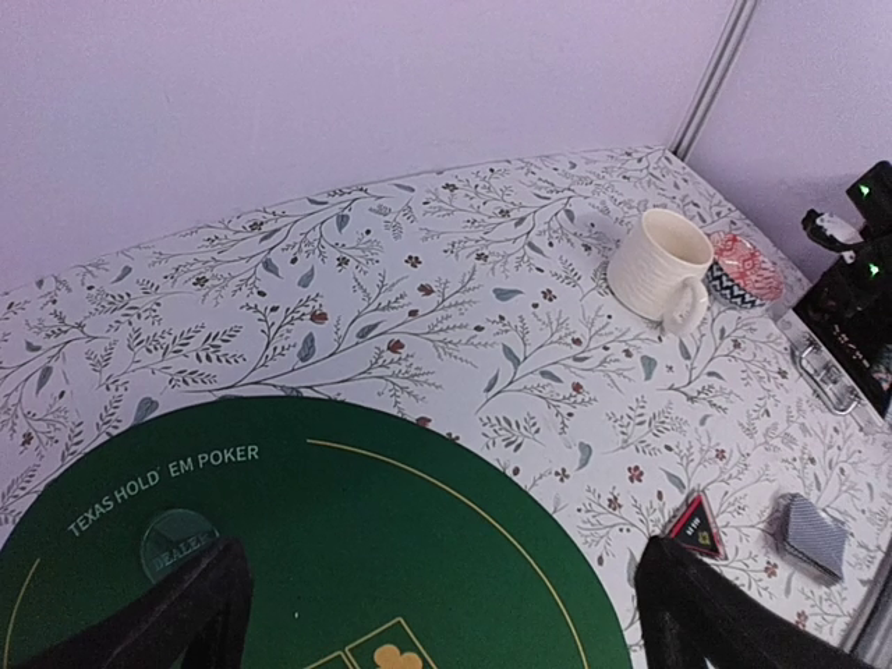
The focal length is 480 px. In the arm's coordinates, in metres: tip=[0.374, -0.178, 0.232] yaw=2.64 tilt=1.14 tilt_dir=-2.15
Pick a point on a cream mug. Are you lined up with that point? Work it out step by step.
Cream mug: at (658, 268)
Where the gripper would land if lowered vertically: (384, 627)
Error right in the image ≈ 0.241 m
Error up in the image ≈ 0.303 m
Image right, in the arm's axes = (cos(yaw), sin(yaw)) = (cos(2.64), sin(2.64)) = (-0.877, 0.481)
Image up, in the arm's axes = (-sin(yaw), cos(yaw)) = (-0.481, -0.877)
Move = error right × image right + error up × image up = 0.241 × (-0.877, 0.481) + 0.303 × (-0.481, -0.877) = (-0.357, -0.150) m
Target = tip + move = (0.374, -0.178) + (-0.357, -0.150) = (0.017, -0.328) m
Length of the move = √((-0.357)² + (-0.150)²) = 0.387 m
Lined up (within 0.02 m)? 0.387 ≥ 0.02, so no
